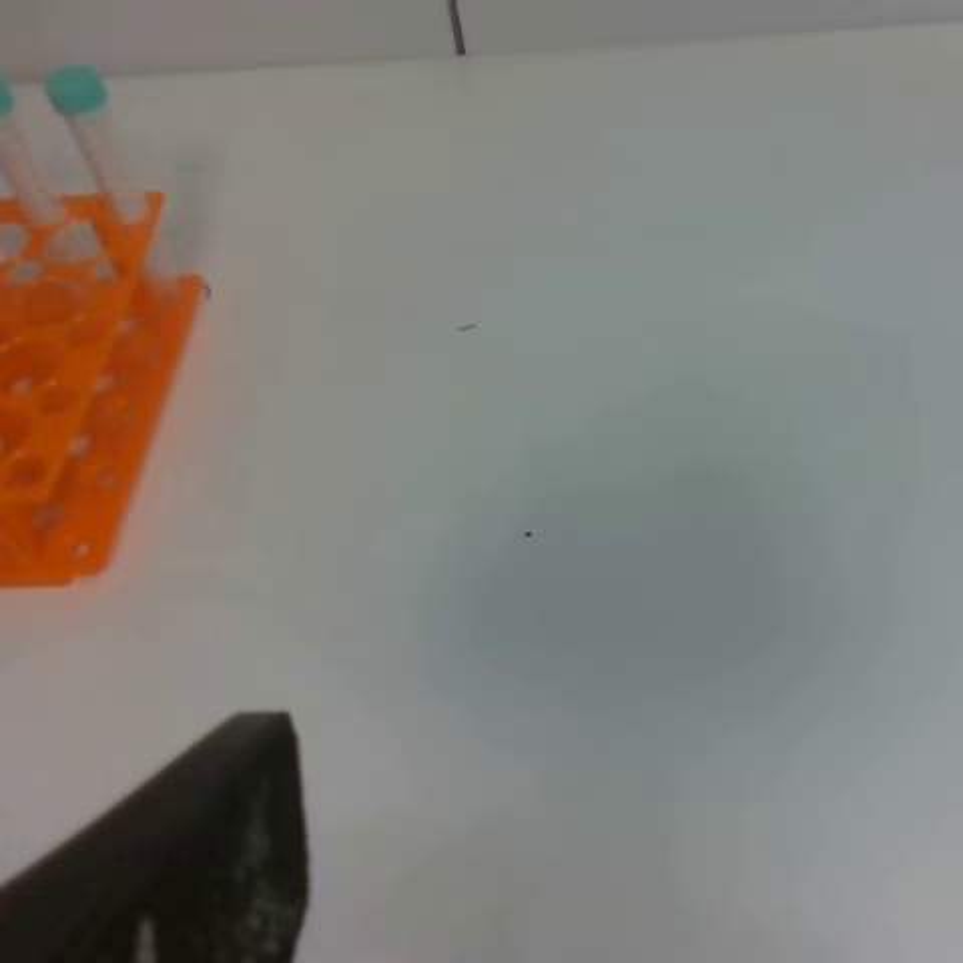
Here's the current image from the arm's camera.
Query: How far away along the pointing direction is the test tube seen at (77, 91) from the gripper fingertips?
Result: 15.2 in
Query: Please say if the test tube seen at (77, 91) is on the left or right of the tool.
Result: left
